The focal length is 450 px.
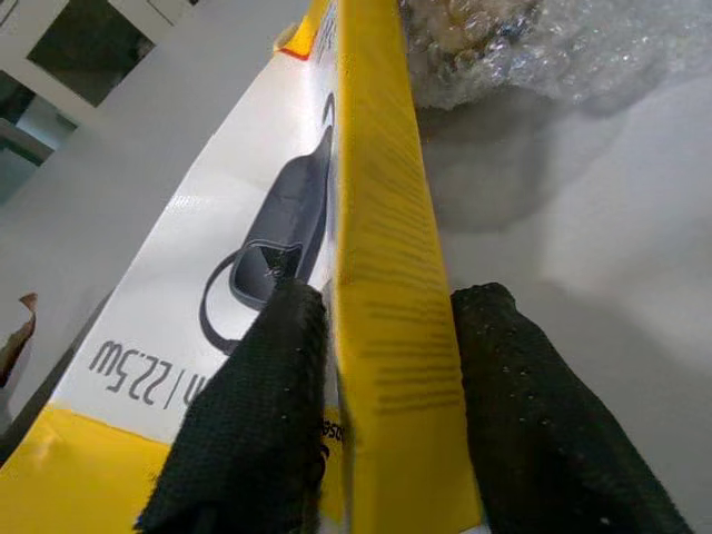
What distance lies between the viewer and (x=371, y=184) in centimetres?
9.1

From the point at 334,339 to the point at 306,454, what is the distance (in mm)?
18

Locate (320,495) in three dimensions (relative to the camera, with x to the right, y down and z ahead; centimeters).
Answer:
(-0.5, 3.5, 6.7)

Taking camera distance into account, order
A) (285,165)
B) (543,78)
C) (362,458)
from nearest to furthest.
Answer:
1. (362,458)
2. (543,78)
3. (285,165)

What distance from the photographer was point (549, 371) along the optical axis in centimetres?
6.6

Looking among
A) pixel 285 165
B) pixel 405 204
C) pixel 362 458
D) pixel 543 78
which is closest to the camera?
pixel 362 458

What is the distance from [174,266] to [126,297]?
0.017 m

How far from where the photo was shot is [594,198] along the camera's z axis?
107 mm

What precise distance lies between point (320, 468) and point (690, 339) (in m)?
0.069

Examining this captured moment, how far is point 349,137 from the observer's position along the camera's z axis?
9.5 cm

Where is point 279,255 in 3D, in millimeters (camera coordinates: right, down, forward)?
(-23, -2, 137)

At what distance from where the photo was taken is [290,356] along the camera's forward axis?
6.9 cm

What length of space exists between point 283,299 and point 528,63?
94 mm

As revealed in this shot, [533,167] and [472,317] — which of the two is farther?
[533,167]

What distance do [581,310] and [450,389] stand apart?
3.9cm

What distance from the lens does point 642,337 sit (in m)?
0.086

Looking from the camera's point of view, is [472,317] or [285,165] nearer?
[472,317]

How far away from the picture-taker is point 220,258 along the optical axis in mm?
143

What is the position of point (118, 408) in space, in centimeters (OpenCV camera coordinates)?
(-6.3, 3.9, 11.9)

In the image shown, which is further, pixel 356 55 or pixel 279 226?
pixel 279 226

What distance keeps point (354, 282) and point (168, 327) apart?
0.258 feet

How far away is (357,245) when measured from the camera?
0.264 ft

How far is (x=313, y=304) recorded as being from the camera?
0.084m
